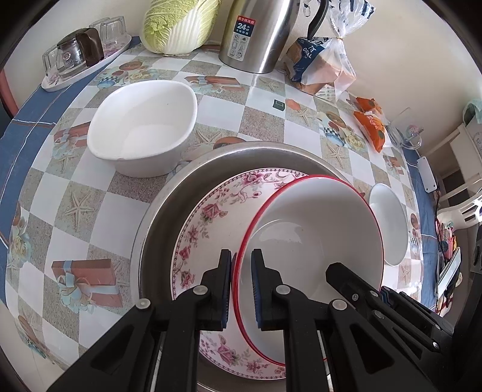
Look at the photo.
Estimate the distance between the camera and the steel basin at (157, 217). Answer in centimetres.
11.8 cm
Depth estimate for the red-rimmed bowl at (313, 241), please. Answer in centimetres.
15.2 cm
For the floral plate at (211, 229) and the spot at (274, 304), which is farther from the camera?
the floral plate at (211, 229)
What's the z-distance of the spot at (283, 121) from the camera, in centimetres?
26.4 cm
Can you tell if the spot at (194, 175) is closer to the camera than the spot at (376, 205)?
yes
